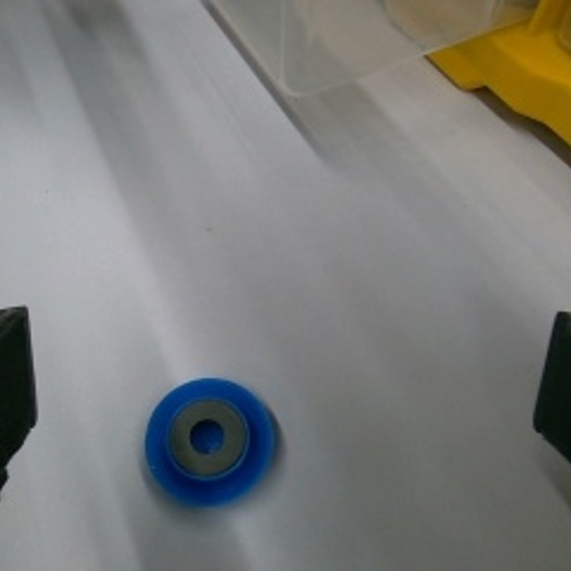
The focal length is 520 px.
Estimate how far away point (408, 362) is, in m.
0.134
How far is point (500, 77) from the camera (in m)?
0.168
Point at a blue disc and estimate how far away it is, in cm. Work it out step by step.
Position in the image: (210, 434)
Edge pixels: (146, 442), (274, 442)
Apparent size = 274 - 146 = 128 px
Actual size ≈ 3.0 cm
Depth = focal length × actual size / apparent size = 520 × 3.0 / 128 = 12.2 cm
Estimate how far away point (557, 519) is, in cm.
11.3
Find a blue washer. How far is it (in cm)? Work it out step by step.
Position in the image: (196, 491)
Edge pixels: (146, 442), (274, 442)
Apparent size = 274 - 146 = 128 px
Actual size ≈ 3.0 cm
Depth = focal length × actual size / apparent size = 520 × 3.0 / 128 = 12.2 cm
